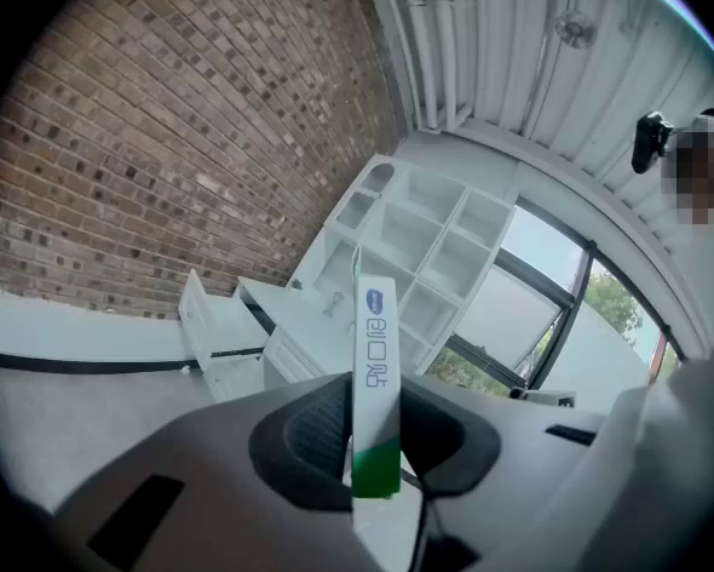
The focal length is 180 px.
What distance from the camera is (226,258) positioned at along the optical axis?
90.3 cm

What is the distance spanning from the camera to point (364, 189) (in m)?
1.111

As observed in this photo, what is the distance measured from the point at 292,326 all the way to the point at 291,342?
0.100 meters

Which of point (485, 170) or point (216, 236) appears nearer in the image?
point (216, 236)

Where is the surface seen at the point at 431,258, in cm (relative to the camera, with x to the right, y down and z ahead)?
(39.0, -14.4, 90.9)

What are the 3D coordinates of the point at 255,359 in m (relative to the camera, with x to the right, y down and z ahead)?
(-0.481, 0.344, 0.778)

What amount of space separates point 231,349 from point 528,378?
2.008 meters

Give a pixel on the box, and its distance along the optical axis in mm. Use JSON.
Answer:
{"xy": [378, 378], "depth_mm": 91}

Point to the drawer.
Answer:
(216,322)

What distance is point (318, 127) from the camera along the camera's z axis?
2.806ft

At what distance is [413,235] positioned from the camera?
1.197 metres

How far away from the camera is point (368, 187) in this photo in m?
1.123

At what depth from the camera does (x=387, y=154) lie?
1.434m

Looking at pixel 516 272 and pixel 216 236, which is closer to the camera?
pixel 216 236

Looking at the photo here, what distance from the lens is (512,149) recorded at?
1029 mm

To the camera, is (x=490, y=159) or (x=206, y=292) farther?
(x=490, y=159)

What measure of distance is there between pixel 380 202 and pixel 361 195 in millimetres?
165

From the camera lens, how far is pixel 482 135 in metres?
1.115

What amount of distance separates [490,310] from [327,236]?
4.940ft
